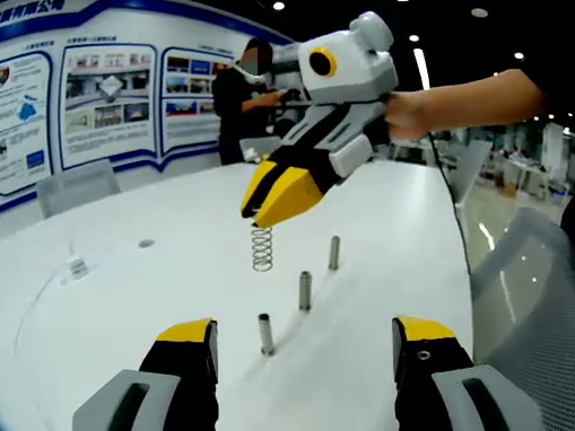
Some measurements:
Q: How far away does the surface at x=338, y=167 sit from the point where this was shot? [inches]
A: About 6.3in
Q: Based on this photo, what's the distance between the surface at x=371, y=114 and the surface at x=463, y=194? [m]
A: About 1.076m
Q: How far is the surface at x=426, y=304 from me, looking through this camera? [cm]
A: About 28.6cm
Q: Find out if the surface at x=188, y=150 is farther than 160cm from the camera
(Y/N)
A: Y
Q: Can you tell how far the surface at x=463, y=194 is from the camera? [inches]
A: About 35.9in
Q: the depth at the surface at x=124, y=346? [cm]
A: About 21.1cm
